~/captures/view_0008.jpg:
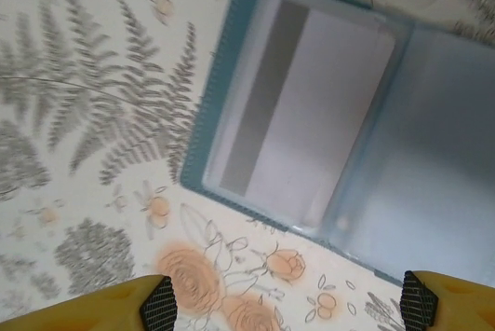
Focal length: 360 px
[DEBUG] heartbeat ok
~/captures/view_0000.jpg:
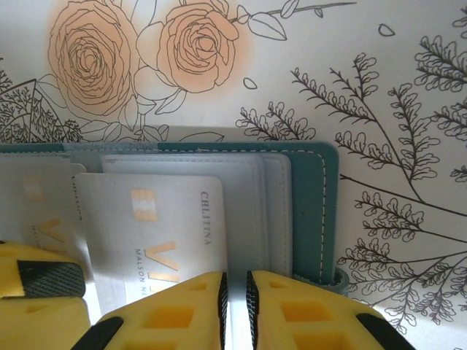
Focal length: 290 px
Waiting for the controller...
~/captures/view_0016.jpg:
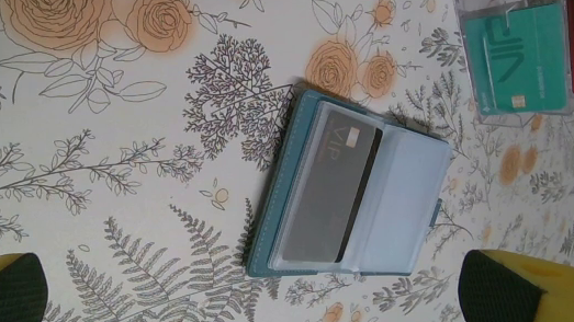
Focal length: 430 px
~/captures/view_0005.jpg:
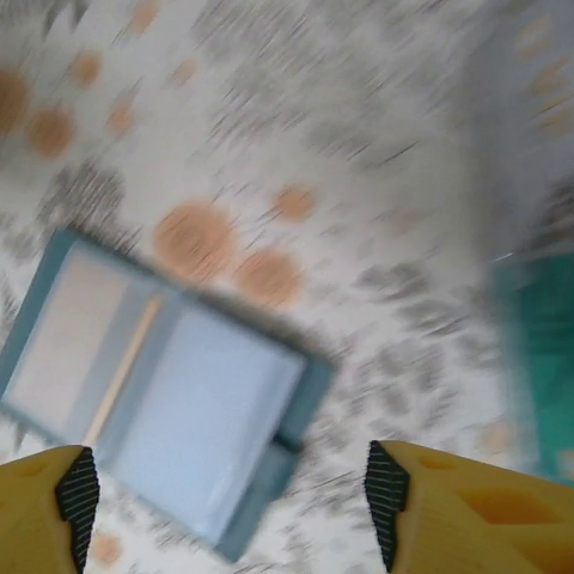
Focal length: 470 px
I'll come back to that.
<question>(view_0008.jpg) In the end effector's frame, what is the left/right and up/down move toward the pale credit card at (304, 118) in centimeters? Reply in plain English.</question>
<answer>Lining the jaws up with the pale credit card at (304, 118) requires a translation of 0.8 cm right and 2.0 cm up.</answer>
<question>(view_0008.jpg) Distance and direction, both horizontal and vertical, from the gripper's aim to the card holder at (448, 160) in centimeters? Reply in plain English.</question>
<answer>The gripper is lined up with the card holder at (448, 160) once it moves 6.1 cm right and 1.1 cm up.</answer>
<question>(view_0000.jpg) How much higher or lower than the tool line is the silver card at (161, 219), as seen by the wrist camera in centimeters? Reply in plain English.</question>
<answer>Seen from the wrist camera, the silver card at (161, 219) sits off the gripper axis vertically, at 1.9 cm up.</answer>
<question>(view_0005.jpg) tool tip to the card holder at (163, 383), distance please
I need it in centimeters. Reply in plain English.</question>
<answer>The card holder at (163, 383) is located 13.4 cm from the end effector's fingertips.</answer>
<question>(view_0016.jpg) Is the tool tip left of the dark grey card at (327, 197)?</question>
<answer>Yes.</answer>
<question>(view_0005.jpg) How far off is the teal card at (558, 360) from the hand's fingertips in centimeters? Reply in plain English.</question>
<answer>The separation between the fingertips and the teal card at (558, 360) measures 13.3 cm.</answer>
